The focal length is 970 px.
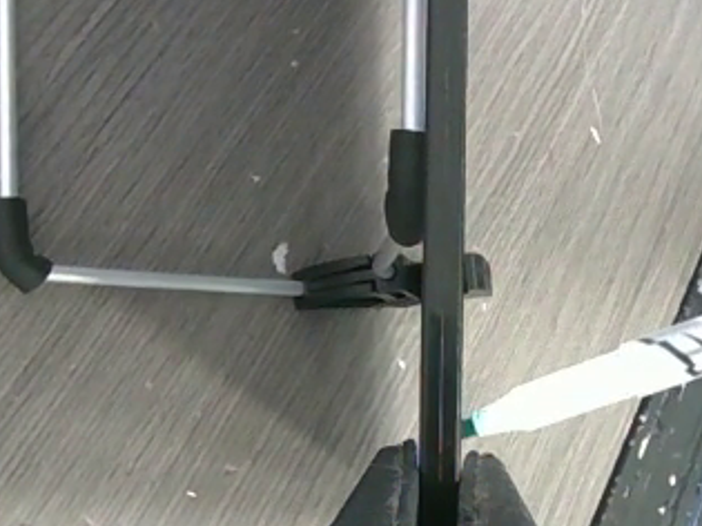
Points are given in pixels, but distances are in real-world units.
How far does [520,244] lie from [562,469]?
9.8cm

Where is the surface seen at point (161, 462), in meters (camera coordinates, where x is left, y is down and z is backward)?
(0.056, 0.061, -0.294)

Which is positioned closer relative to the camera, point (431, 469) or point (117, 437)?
point (431, 469)

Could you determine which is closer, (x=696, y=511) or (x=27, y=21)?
(x=27, y=21)

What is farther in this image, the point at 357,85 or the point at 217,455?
the point at 357,85

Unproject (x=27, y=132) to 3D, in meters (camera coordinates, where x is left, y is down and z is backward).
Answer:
(0.089, -0.036, -0.283)

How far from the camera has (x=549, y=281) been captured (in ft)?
1.347

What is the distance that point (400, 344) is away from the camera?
35.6 centimetres

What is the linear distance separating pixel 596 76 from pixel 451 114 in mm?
334

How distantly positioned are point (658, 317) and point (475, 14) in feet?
0.558

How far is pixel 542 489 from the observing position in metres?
0.394

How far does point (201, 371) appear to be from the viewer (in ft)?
1.004

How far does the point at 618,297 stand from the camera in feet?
1.445

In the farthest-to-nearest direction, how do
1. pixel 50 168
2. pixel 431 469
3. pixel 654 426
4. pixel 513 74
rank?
pixel 654 426
pixel 513 74
pixel 50 168
pixel 431 469

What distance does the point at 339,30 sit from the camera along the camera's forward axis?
1.168ft

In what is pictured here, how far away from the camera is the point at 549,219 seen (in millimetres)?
415

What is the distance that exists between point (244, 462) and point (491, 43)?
0.668ft

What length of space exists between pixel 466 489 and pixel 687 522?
0.379 metres

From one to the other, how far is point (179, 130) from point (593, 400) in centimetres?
18.7

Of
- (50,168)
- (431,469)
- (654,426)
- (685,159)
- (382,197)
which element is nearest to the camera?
(431,469)

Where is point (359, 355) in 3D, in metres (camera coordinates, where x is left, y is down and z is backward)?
(-0.004, 0.033, -0.344)

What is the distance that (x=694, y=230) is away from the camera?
485mm

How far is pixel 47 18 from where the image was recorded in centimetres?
29.1
